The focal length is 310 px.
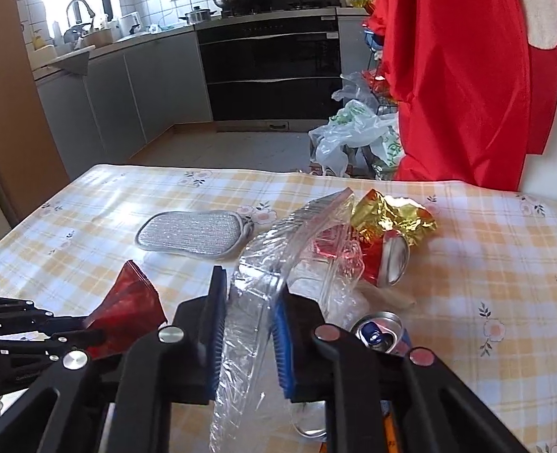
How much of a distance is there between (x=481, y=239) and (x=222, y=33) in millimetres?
1843

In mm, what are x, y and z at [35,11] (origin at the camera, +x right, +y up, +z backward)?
(-1541, 1361, -1164)

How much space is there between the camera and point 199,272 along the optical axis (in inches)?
14.97

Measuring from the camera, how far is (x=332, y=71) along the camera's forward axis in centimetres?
165.3

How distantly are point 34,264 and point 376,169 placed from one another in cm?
107.1

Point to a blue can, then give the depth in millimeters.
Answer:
(380, 329), 248 millimeters

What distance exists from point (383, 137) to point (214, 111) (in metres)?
1.352

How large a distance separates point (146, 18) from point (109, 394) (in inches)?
117.87

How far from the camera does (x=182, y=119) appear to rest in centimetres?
208.5

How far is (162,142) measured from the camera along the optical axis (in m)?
1.991

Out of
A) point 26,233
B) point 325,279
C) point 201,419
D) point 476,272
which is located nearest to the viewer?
point 325,279

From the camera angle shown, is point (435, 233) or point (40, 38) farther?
point (40, 38)

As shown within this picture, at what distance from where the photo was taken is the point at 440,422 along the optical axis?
5.1 centimetres

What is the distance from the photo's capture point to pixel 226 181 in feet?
1.835

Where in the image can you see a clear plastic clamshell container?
(270, 274)

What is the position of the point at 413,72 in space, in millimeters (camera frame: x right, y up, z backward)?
(205, 218, -386)

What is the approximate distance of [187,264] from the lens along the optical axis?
1.288ft

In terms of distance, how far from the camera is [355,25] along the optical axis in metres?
1.414

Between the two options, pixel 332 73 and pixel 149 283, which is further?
pixel 332 73
